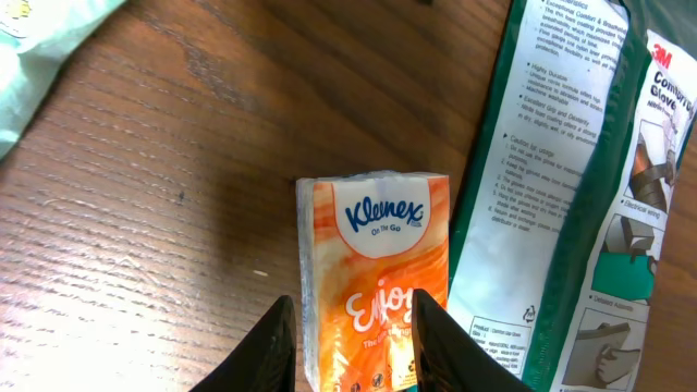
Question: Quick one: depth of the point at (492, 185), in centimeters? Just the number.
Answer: 15.3

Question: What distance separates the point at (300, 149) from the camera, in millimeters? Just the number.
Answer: 131

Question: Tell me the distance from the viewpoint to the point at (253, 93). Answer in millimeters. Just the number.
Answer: 124

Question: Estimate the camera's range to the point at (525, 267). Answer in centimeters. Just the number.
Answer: 16.1

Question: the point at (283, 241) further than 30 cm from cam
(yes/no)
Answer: No

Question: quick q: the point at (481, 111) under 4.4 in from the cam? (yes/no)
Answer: No

